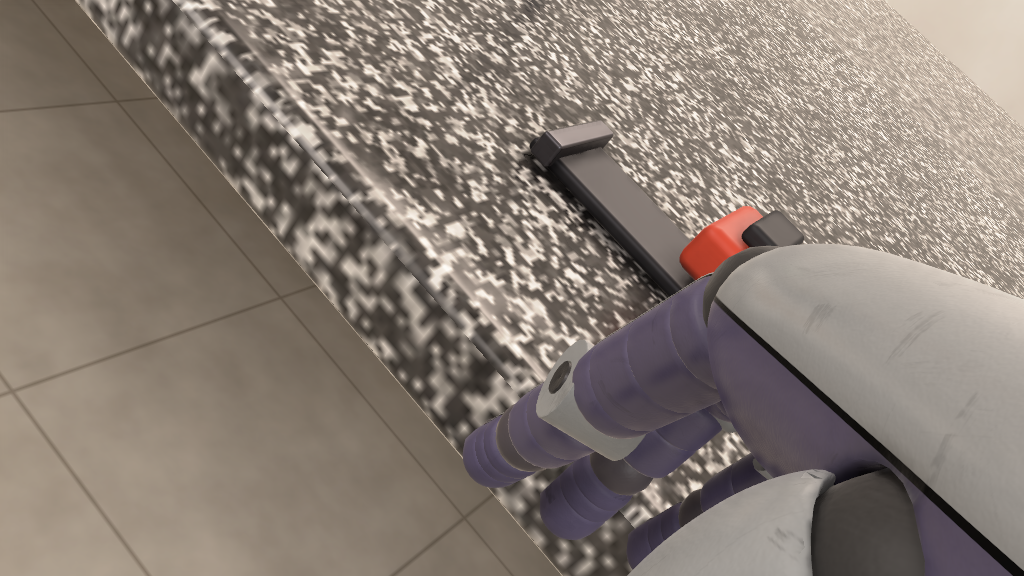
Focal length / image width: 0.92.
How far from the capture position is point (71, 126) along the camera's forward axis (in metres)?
1.638

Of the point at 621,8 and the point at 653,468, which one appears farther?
the point at 621,8

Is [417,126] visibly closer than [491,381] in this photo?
No

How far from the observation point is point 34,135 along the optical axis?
157.3 centimetres

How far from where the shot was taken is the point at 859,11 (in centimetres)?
146.2

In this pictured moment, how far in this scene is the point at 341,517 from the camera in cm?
141.7

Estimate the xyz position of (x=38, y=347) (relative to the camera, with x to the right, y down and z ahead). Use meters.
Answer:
(-0.659, 0.083, 1.309)

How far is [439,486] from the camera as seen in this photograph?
62.09 inches

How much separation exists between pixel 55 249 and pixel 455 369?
1.296 meters

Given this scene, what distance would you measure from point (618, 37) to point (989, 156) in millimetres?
825

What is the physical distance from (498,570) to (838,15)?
3.247 feet

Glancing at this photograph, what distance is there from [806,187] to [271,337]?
1.106 metres

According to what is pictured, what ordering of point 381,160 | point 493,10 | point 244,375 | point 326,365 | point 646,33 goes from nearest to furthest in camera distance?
point 381,160
point 493,10
point 646,33
point 244,375
point 326,365

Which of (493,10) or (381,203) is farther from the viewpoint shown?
(493,10)

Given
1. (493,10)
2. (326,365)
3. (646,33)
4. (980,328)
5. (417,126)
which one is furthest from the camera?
(326,365)

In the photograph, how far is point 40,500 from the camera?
116.7cm

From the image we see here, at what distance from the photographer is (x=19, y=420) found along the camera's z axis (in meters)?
1.221

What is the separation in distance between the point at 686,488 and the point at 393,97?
0.204m

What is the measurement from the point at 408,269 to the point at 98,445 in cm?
107.9

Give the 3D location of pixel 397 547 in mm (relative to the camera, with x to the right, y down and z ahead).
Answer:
(-175, 398, 1441)

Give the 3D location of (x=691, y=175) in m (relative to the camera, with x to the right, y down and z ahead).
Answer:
(0.106, -0.067, 0.556)

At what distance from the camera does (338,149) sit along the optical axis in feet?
1.169

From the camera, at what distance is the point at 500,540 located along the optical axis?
62.05 inches
